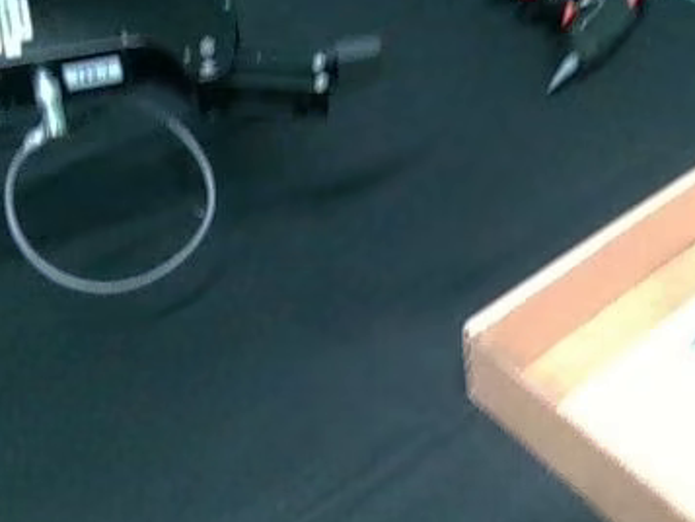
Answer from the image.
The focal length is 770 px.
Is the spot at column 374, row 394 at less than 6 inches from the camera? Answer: no
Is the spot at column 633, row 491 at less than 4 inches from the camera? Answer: no
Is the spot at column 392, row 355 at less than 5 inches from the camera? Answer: no
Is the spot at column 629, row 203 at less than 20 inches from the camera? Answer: yes
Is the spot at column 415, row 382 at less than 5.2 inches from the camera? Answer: no
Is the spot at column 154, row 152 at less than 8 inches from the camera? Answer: no
